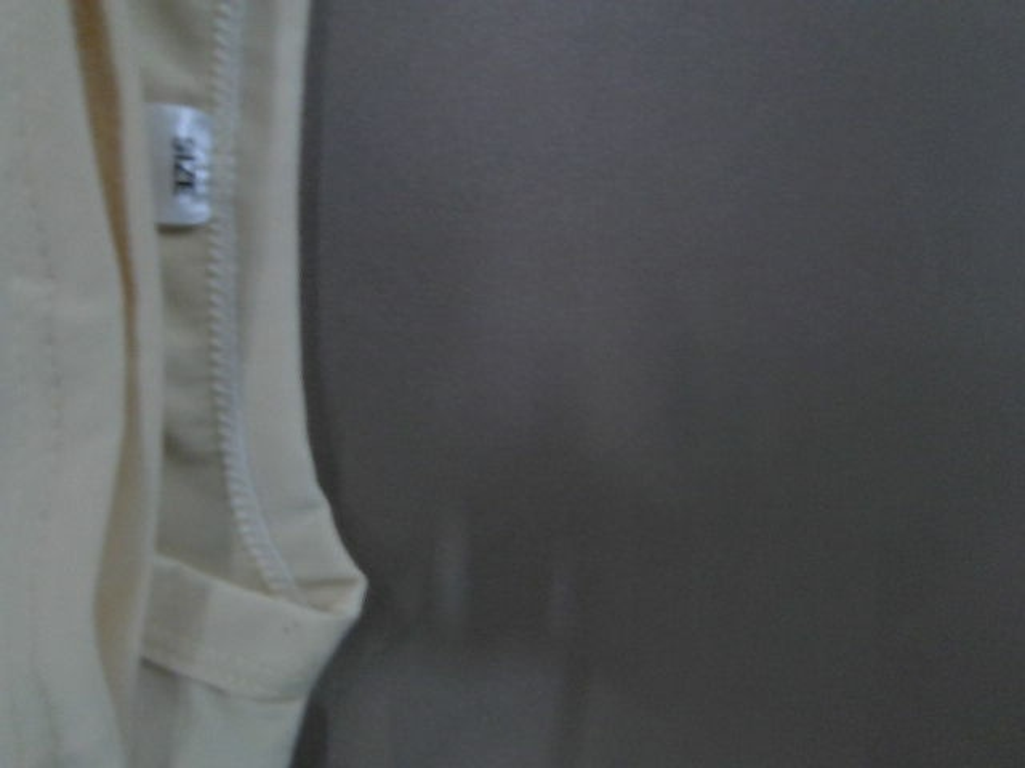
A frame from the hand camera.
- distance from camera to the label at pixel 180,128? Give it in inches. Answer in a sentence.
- Along the camera's viewing axis, the label at pixel 180,128 is 5.2 in out.
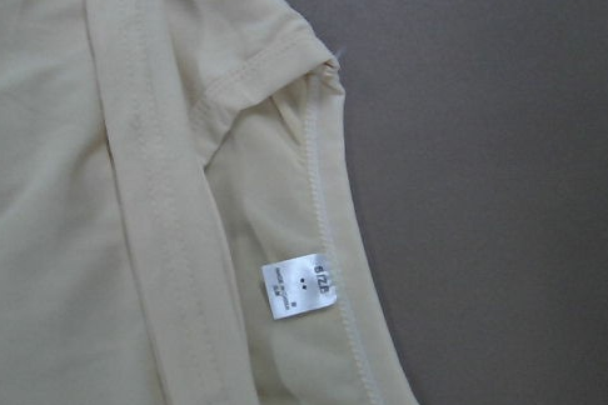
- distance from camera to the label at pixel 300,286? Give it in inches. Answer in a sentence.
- Along the camera's viewing axis, the label at pixel 300,286 is 8.7 in out.
